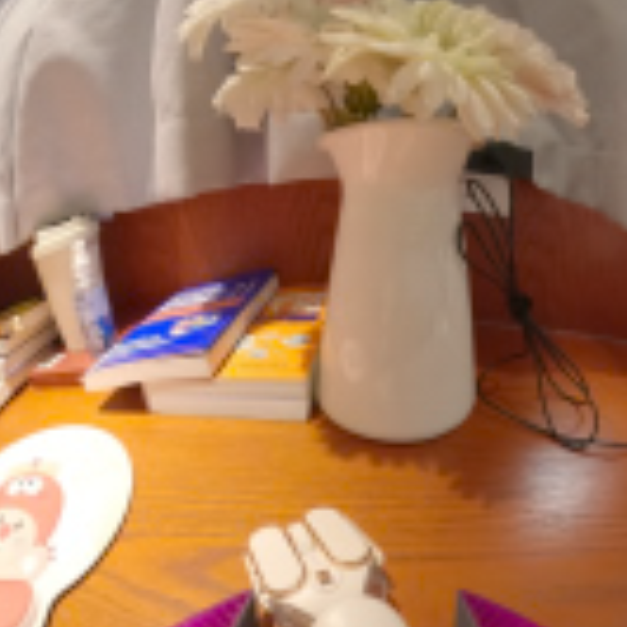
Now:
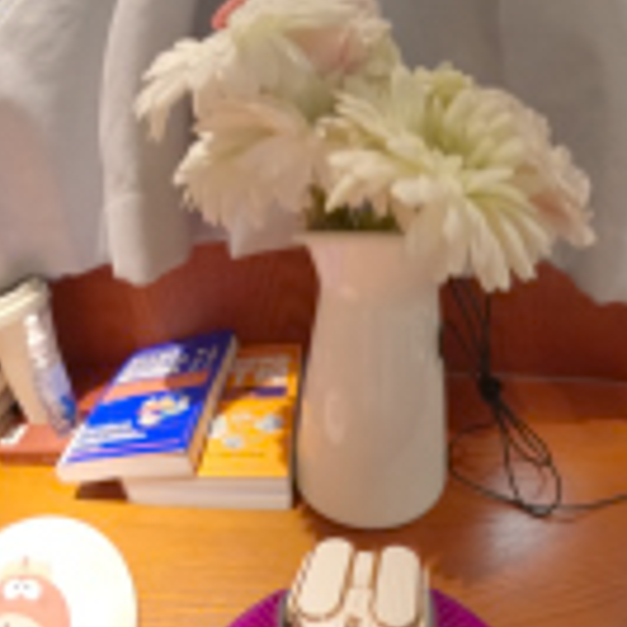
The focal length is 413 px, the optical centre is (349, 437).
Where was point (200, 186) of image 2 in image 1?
[231, 97]
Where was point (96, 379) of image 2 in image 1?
[138, 314]
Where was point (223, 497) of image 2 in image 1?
[241, 405]
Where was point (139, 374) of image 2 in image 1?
[178, 304]
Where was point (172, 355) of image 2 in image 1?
[212, 289]
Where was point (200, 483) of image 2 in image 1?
[218, 387]
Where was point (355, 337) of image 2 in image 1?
[372, 225]
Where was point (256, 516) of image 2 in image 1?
[271, 425]
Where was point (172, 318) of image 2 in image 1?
[217, 258]
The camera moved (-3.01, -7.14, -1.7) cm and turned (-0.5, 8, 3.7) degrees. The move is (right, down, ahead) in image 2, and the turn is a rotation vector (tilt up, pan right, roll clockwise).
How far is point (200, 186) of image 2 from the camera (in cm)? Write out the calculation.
Match in image 1: (231, 97)
Lens distortion: too large to triangulate
Estimated depth ≈ 17.9 cm
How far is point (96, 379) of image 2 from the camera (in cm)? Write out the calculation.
Match in image 1: (138, 314)
Lens distortion: too large to triangulate
Estimated depth ≈ 44.6 cm
